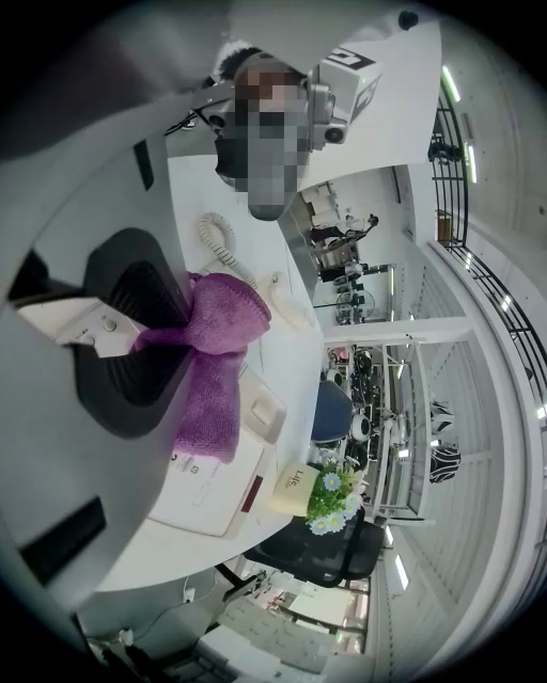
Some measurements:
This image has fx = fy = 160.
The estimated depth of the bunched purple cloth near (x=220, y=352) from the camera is 108 mm.
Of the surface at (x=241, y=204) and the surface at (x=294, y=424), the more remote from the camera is the surface at (x=294, y=424).
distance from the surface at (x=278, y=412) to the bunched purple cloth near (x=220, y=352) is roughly 123 mm
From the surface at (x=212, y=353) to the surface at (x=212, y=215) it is 195 mm.
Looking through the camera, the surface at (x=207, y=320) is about 98 mm away.
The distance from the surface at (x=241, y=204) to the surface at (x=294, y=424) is 502 mm.
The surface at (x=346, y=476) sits 258 mm from the camera.
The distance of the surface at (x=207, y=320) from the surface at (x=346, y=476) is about 387 mm.
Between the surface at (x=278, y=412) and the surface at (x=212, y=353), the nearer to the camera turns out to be the surface at (x=212, y=353).
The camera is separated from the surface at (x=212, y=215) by 177 mm.
